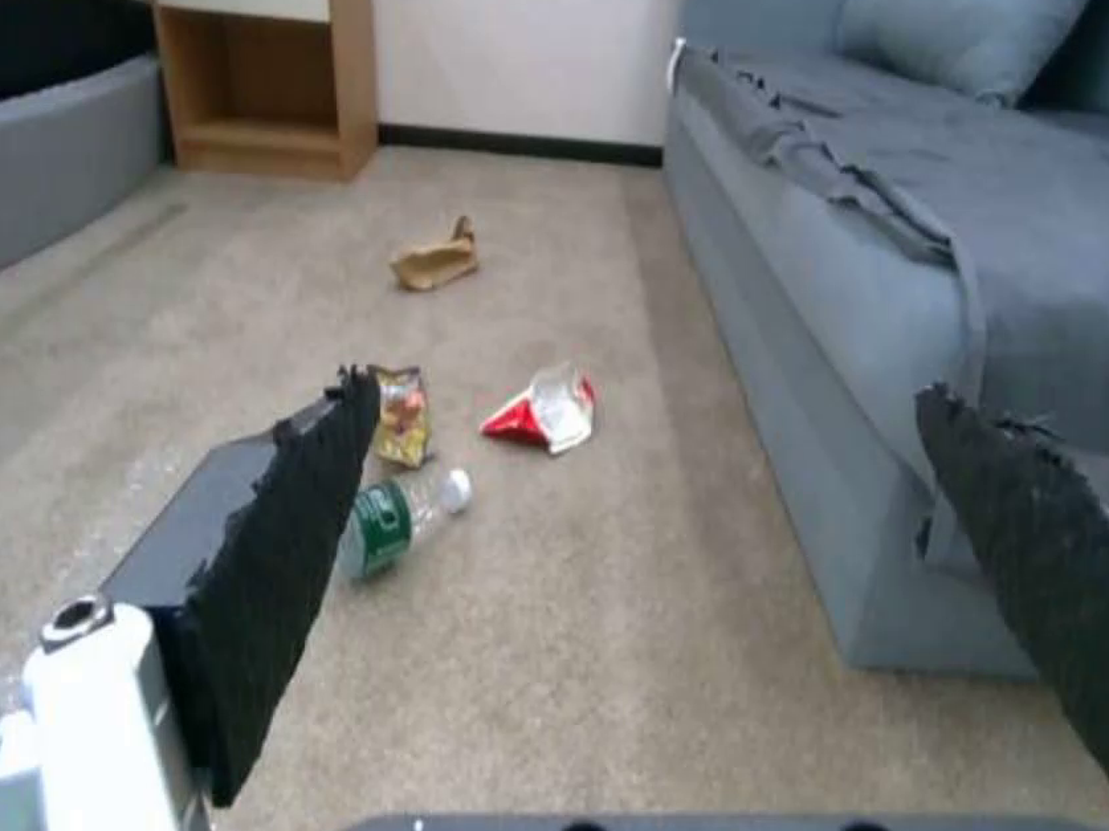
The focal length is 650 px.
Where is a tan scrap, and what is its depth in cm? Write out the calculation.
Position in the image: (433, 261)
Edges: (396, 277), (475, 239)
Apparent span = √((475 - 396)² + (277 - 239)²) = 88 px
True span ≈ 16.1 cm
Depth = focal length · true span / apparent span = 650 · 16.1 / 88 = 118.9 cm
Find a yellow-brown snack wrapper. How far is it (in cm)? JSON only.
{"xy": [402, 415], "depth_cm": 84.6}
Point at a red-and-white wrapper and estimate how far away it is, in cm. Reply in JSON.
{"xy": [543, 407], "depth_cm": 85.2}
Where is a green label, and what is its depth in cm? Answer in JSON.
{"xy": [399, 514], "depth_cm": 63.4}
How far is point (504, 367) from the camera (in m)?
0.984
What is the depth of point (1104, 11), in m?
1.099
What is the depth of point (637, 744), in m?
0.544
